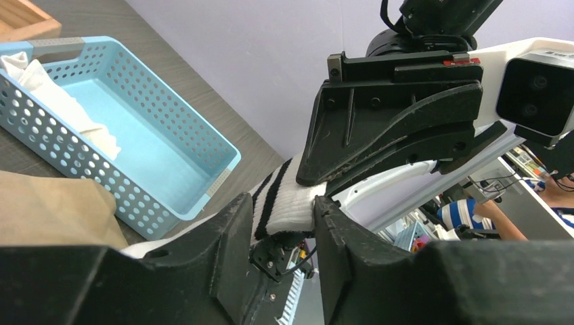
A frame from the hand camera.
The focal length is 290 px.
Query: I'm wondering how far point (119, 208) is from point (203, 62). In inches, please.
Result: About 21.2 inches.
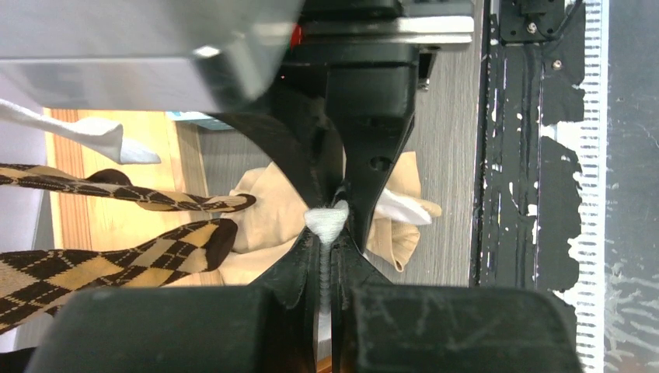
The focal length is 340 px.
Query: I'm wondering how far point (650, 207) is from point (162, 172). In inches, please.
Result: About 24.7 inches.
